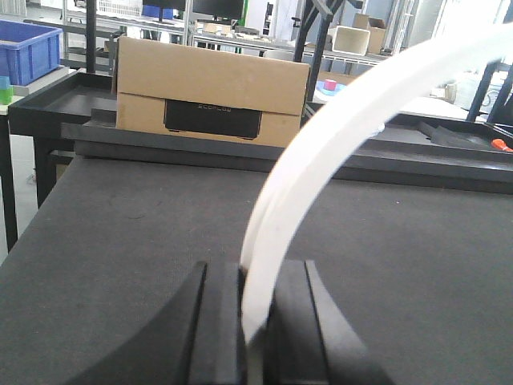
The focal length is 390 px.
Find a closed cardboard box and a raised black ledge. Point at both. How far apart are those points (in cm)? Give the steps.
Closed cardboard box: at (209, 80), depth ~ 93.3 cm
Raised black ledge: at (161, 136), depth ~ 93.6 cm
Offset in the image plane ~ 17.5 cm
Depth offset = 93.6 - 93.3 = 0.3 cm
Straight-line distance = sqrt(offset in the image plane**2 + depth offset**2) = sqrt(17.5**2 + 0.3**2) = 17.5 cm
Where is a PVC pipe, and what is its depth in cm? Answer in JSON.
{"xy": [353, 108], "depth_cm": 8.6}
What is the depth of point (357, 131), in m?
0.086
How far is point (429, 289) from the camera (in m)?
0.677
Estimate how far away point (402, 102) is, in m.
0.086
